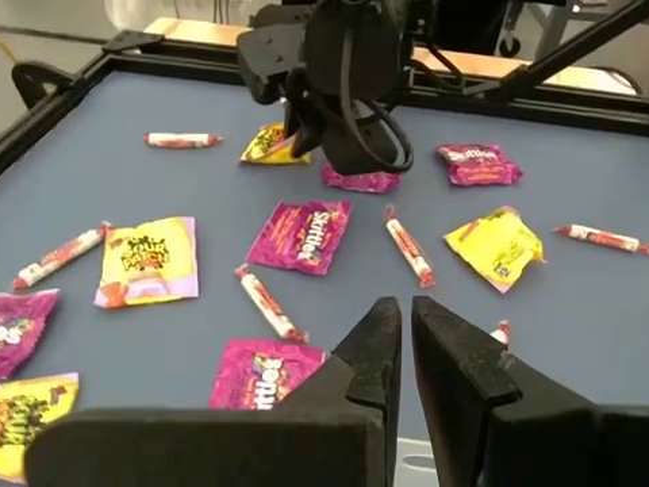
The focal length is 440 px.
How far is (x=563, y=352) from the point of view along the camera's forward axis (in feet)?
1.045

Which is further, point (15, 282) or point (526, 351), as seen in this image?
point (15, 282)

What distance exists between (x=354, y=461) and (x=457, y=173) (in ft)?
1.474

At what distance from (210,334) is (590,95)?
54.9cm

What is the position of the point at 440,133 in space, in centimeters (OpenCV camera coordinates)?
(13.9, -13.2, 51.6)

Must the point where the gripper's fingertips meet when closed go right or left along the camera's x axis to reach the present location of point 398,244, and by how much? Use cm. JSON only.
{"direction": "right", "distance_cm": 4.7}

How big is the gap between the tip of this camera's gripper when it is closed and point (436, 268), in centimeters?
27.8

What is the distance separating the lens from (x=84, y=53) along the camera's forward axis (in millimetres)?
2561

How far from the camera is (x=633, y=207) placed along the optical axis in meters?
0.427

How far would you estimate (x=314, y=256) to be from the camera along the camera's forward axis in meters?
0.379

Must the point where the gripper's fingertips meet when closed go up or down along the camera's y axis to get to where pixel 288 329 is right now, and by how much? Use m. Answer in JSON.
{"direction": "down", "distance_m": 0.043}

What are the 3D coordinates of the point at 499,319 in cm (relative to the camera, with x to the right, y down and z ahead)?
(14.0, 6.1, 33.9)

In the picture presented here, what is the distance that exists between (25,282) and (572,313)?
1.437 ft

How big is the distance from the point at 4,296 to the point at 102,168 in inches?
6.44

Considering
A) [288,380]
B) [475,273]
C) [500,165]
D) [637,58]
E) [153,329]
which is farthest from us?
[637,58]

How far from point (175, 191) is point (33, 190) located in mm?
135

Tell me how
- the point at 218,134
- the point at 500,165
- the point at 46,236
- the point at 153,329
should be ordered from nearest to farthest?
the point at 153,329 < the point at 46,236 < the point at 500,165 < the point at 218,134

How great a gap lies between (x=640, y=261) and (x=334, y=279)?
282 mm

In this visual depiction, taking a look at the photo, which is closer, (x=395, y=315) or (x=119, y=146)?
(x=395, y=315)

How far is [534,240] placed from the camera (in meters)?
0.357

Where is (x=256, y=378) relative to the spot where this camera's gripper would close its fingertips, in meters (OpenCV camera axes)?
(-0.066, 0.073, 0.200)

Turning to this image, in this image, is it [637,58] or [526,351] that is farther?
[637,58]

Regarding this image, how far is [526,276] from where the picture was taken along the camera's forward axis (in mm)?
368

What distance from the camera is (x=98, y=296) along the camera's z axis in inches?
13.85

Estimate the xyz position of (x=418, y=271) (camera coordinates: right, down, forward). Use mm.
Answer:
(80, 23, 365)

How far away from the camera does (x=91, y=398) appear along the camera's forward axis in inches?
11.98

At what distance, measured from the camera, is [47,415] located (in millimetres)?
283
